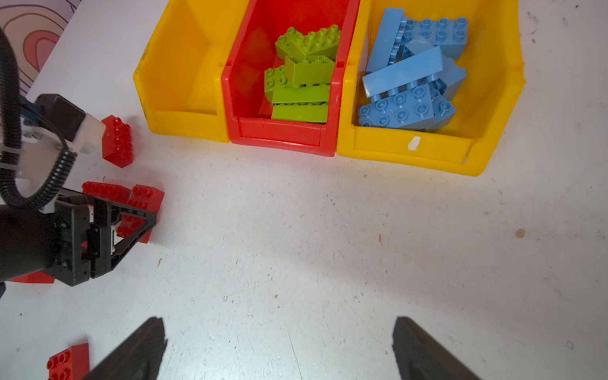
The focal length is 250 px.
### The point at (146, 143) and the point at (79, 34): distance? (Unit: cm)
Roughly 37.1 cm in a straight line.

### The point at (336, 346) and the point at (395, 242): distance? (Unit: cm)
Roughly 10.3 cm in a straight line.

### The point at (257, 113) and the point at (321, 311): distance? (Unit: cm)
Roughly 22.4 cm in a straight line.

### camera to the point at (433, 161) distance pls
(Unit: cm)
The depth is 22.6 cm.

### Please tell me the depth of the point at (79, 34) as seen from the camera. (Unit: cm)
Roughly 46.7 cm from the viewpoint.

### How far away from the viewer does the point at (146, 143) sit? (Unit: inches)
I'd estimate 13.2 in.

